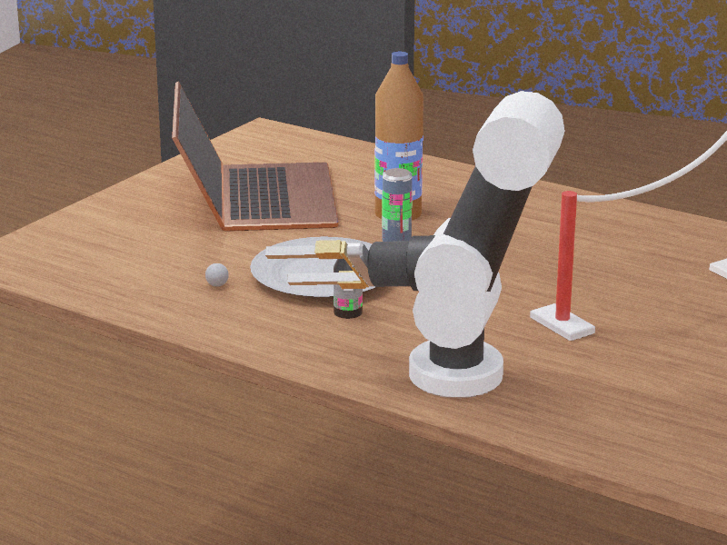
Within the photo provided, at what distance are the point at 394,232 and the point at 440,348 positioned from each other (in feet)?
1.744

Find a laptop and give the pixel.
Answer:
(253, 184)

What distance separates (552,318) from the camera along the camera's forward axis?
2735 millimetres

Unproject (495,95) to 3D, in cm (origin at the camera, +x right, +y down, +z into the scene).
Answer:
(49.2, -65.8, 628.2)

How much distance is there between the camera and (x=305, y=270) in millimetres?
2933

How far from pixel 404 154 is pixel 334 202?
0.192m

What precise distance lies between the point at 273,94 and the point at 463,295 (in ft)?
7.828

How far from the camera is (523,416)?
2470 mm

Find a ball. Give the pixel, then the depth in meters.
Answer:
(216,274), 2.856 meters

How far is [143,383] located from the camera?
4.220 m

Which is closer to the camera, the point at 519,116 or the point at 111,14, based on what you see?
the point at 519,116

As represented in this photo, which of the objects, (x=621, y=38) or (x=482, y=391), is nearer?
(x=482, y=391)

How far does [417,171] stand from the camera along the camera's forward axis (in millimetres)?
3119

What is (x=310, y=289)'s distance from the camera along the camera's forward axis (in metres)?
2.862

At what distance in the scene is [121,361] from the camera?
14.214 ft

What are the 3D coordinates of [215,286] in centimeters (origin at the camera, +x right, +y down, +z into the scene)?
(-25.1, 2.4, 287.4)

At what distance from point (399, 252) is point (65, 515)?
4.824ft

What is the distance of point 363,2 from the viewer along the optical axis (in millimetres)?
4470

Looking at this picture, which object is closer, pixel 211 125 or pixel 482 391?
pixel 482 391
